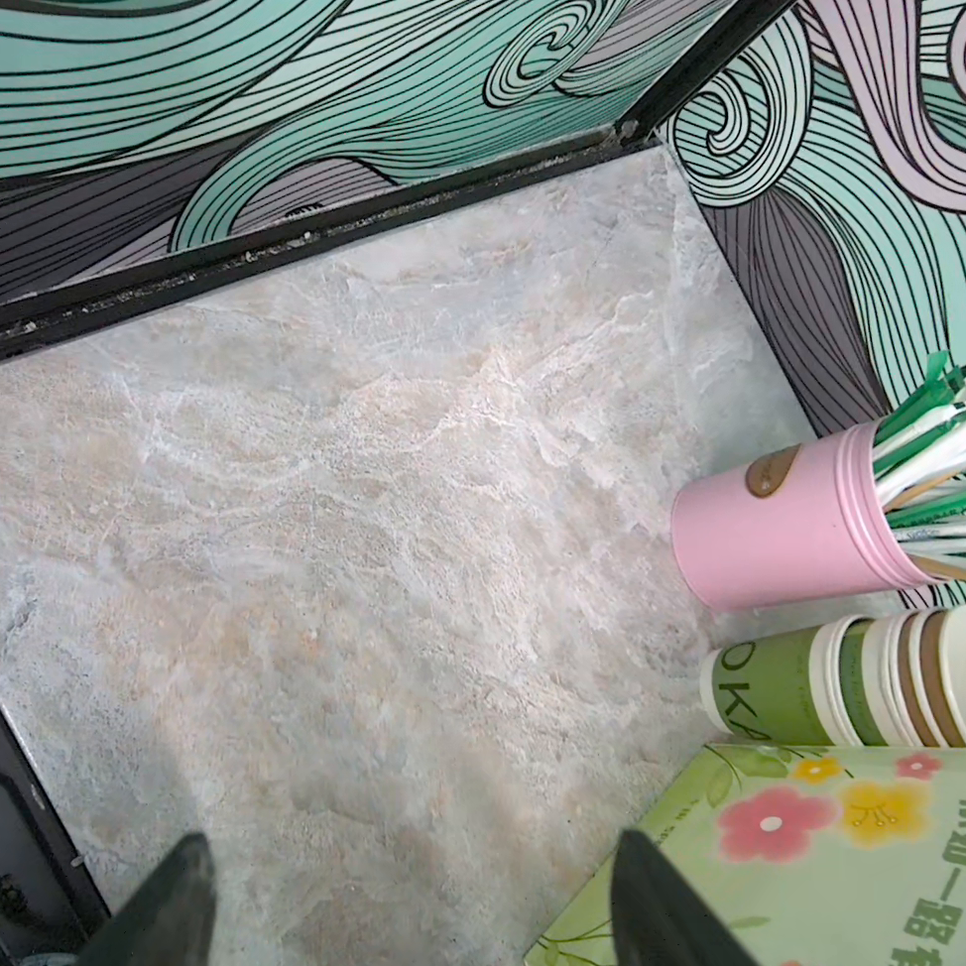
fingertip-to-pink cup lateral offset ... right 25.5 centimeters
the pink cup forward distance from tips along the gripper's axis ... 33.4 centimeters
